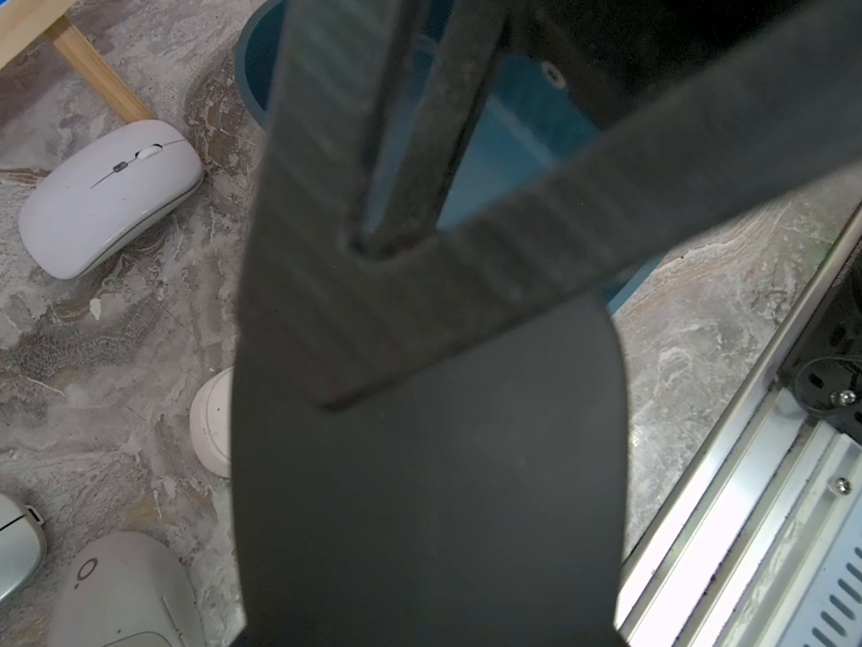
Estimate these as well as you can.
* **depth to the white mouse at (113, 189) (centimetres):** 27
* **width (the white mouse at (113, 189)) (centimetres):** 6
